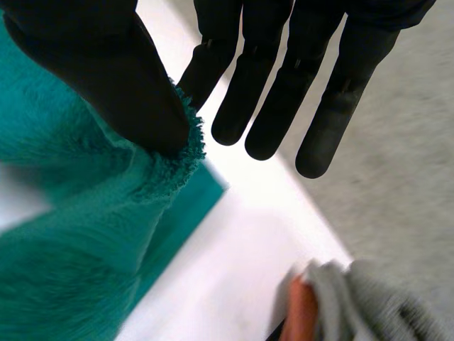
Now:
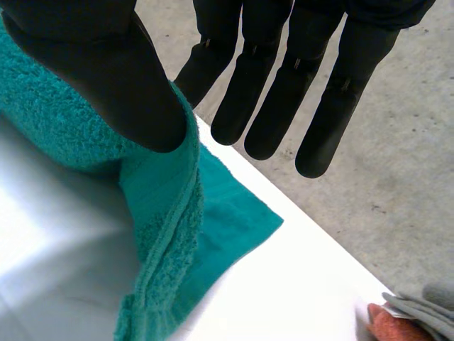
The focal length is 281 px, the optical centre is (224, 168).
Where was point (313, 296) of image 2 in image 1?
[250, 249]
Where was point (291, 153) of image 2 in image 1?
hidden
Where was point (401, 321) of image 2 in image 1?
[306, 285]
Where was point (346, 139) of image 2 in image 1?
hidden
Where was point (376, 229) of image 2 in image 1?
[351, 201]
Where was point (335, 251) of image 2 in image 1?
[305, 213]
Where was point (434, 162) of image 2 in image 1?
[426, 151]
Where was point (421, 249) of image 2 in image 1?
[387, 228]
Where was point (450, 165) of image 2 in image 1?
[441, 157]
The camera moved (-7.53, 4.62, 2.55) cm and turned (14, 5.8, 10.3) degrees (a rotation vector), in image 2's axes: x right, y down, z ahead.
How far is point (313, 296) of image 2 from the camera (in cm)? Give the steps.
Match in image 1: (250, 249)
Lens distortion: small
Without the rotation = (250, 249) rotated by (-14, -5.8, -10.3) degrees = (245, 325)
Disparity in x = 245 − 313 = -68 px
Pixels from centre = 245 − 224 = 21 px
Depth = (focal length × move right − pixels from centre × move ahead) / disparity = (281 × (-7.53) − 21 × 2.55) / (-68) = (-2115.93 − 53.55) / (-68) = -2169.48 / (-68) = 31.9 cm
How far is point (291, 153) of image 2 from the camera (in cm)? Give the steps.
Match in image 1: hidden, so can't triangulate
Depth by eye ≈ 61.1 cm
